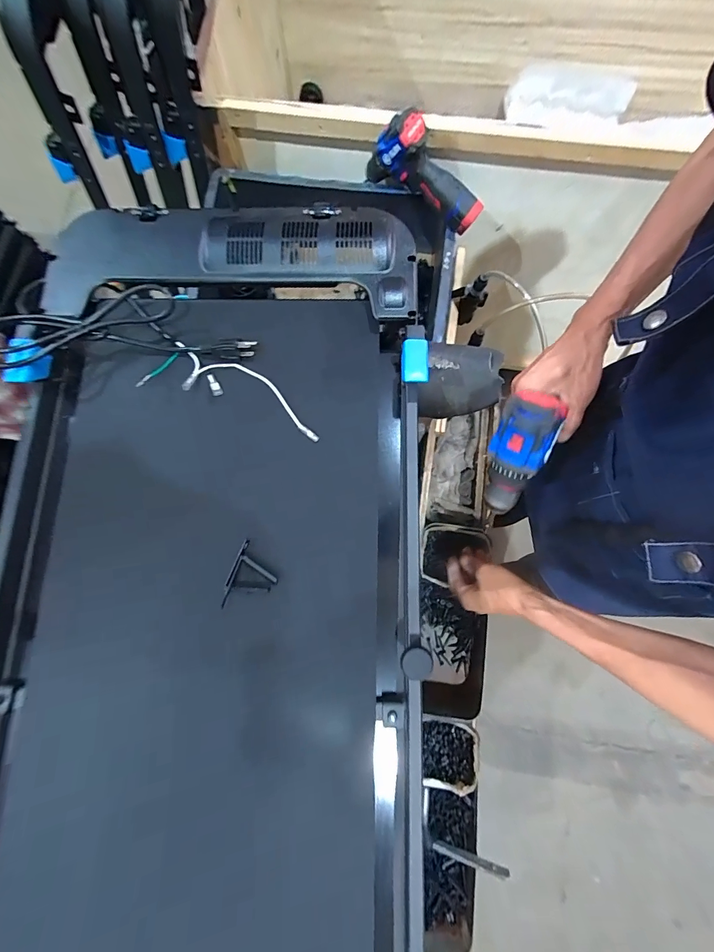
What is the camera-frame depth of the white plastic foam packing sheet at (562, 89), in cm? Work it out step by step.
Opposite edges: (506, 92), (635, 92)
Actual size across the view: about 35.4 cm
Size in pixels = 635 - 506 = 129 px
Focal length: about 380 px
Distance = focal length * actual size / size in pixels = 380 * 35.4 / 129 = 104.3 cm
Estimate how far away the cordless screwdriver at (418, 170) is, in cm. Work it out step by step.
Opposite edges: (376, 142), (483, 206)
Actual size across the view: about 21.5 cm
Size in pixels = sqrt((483 - 376)^2 + (206 - 142)^2) = 125 px
Distance = focal length * actual size / size in pixels = 380 * 21.5 / 125 = 65.4 cm
